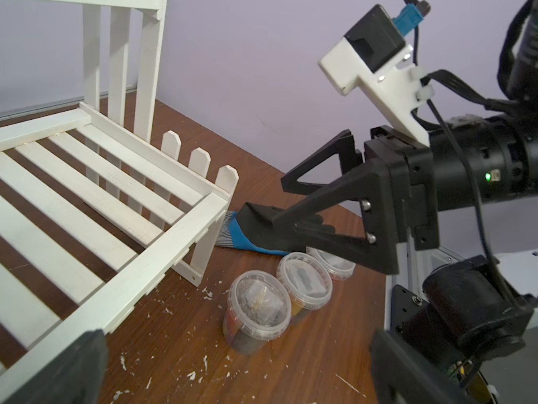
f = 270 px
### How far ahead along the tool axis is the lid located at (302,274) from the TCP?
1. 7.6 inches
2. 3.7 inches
1.

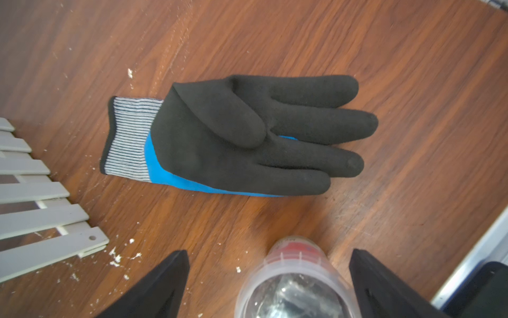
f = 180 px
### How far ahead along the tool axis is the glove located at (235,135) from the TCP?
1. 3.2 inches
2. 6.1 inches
1.

